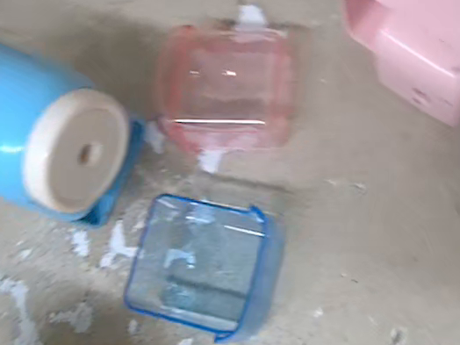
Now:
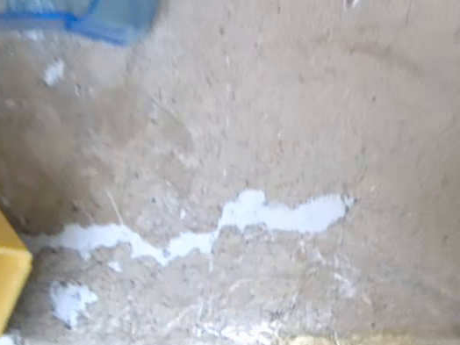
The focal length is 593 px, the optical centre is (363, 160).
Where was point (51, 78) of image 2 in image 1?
out of view
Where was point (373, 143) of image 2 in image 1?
out of view
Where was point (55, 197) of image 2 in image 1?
out of view
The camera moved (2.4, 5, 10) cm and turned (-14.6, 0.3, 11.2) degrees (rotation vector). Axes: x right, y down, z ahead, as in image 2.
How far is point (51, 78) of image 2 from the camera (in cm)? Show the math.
Same point in image 1: out of view, so can't triangulate
Depth by eye ≈ 19.2 cm
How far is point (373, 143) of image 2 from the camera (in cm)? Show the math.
Same point in image 1: out of view, so can't triangulate
Depth by eye ≈ 17.8 cm
